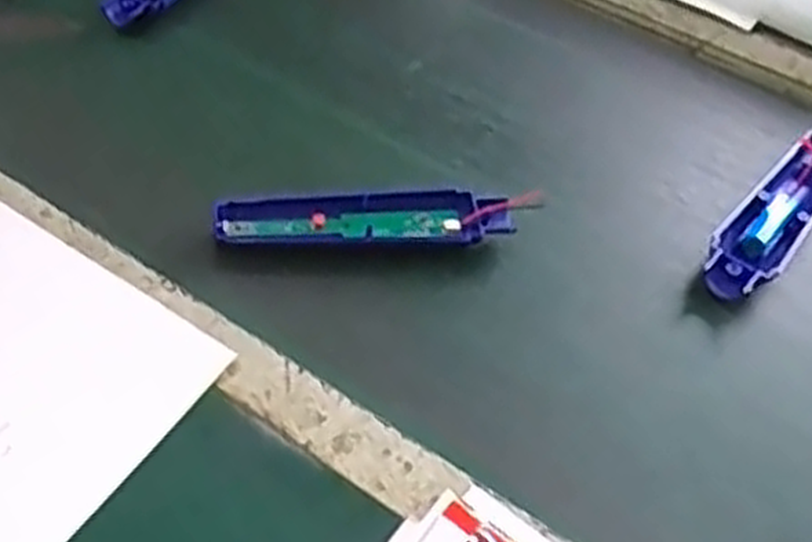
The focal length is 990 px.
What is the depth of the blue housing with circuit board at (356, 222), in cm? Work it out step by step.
Endpoints: (214, 212), (540, 206)
Physical span ≈ 18.7 cm
Apparent span = √((540 - 214)² + (212 - 206)²) = 326 px
Depth = focal length · physical span / apparent span = 990 · 18.7 / 326 = 56.8 cm
